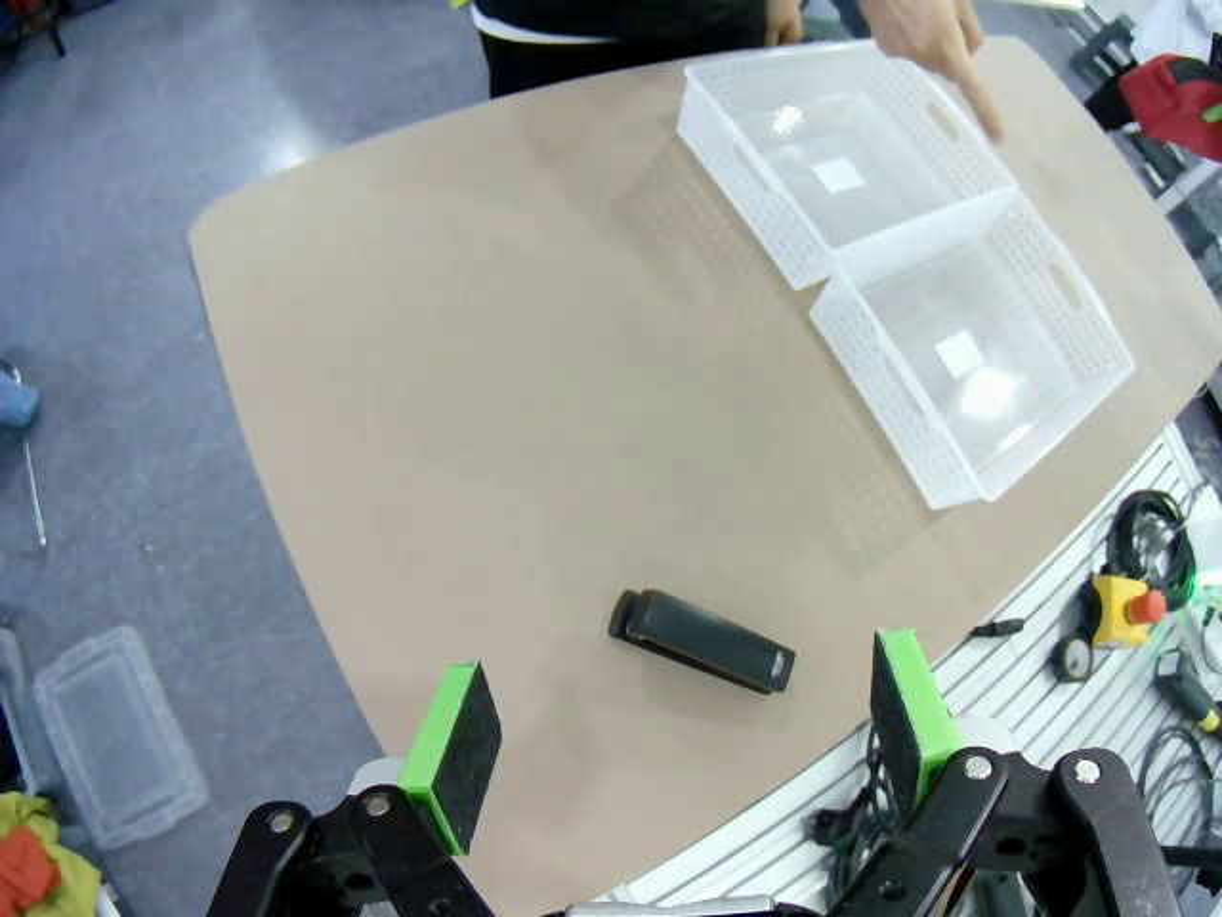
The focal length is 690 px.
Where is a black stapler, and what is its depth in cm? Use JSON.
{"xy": [697, 646], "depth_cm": 41.0}
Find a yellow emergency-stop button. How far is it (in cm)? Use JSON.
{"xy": [1121, 608], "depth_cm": 63.3}
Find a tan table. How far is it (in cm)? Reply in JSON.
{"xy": [442, 363], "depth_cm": 47.9}
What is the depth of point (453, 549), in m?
0.443
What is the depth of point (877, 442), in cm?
53.2
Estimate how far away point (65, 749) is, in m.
1.051
